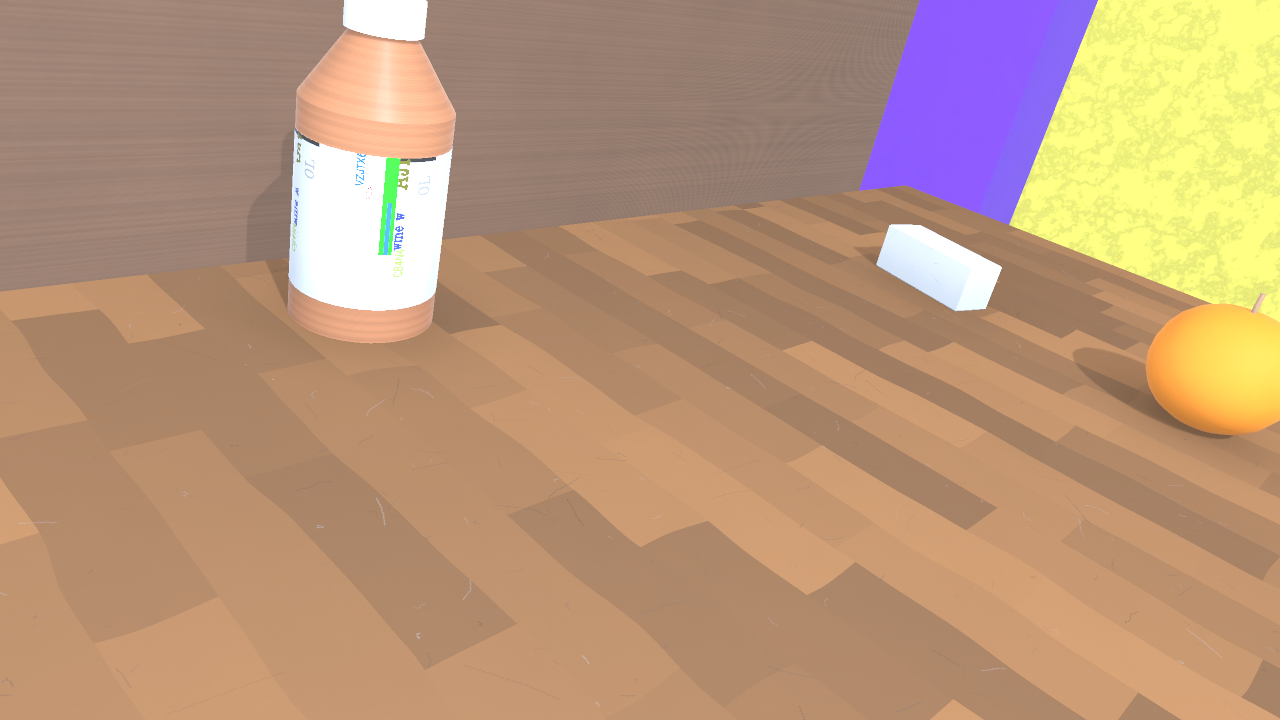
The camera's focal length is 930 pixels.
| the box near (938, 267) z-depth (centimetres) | 57.4 |
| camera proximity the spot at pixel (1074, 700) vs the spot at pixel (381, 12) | spot at pixel (1074, 700) |
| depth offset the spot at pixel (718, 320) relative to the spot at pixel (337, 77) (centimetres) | 13.7 |
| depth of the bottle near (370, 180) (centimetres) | 34.9 |
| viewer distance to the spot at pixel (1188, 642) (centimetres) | 31.2 |
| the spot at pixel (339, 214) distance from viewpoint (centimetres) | 35.5 |
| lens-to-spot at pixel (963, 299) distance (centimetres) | 56.5 |
